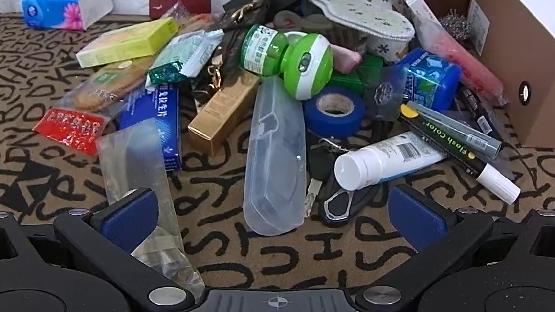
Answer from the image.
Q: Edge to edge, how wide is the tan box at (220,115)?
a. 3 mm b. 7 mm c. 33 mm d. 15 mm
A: c. 33 mm
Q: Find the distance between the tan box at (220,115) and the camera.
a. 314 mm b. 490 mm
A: a. 314 mm
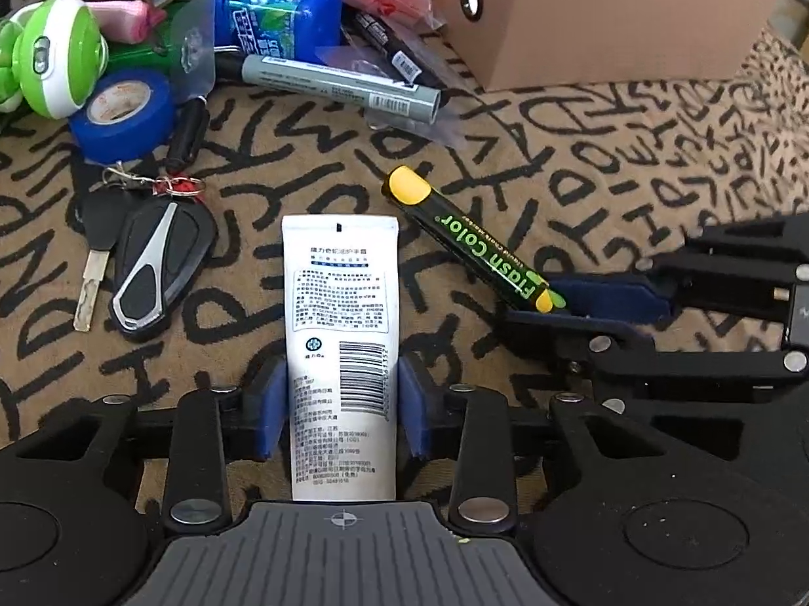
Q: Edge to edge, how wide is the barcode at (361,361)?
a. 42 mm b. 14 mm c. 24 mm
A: b. 14 mm
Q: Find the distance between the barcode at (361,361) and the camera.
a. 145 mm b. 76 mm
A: a. 145 mm
